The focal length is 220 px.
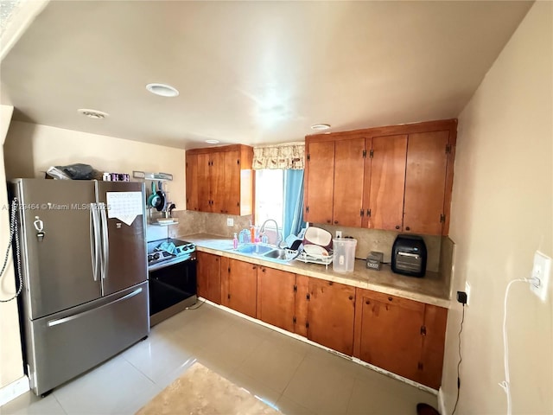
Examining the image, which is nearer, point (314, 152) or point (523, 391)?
point (523, 391)

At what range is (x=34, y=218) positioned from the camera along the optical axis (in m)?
1.61

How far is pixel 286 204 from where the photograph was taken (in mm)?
3160

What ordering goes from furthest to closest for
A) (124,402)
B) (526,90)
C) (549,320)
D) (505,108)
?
(124,402), (505,108), (526,90), (549,320)

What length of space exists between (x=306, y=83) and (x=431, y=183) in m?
1.46

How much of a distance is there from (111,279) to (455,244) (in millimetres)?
2889

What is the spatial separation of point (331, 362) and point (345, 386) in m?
0.25

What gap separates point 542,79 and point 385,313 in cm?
179

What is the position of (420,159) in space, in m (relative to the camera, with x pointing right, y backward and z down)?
(1.28, -1.94, -0.43)

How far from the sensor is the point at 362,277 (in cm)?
201

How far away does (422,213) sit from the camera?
196cm

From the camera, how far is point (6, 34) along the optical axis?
0.84 m

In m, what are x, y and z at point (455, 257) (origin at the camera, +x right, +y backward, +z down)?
(1.26, -1.53, 0.35)

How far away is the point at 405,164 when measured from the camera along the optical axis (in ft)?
6.55

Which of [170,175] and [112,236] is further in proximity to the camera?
[170,175]

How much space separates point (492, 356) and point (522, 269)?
0.43m

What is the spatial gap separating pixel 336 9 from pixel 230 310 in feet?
10.1

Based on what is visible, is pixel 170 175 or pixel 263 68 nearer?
pixel 263 68

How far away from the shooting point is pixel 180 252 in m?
2.83

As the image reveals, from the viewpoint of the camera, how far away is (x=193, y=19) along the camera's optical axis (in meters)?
0.76

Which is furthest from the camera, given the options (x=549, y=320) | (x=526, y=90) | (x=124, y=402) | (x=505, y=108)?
(x=124, y=402)

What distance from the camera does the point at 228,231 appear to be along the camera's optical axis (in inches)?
141

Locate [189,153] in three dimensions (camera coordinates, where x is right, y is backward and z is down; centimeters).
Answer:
(-138, -349, -86)
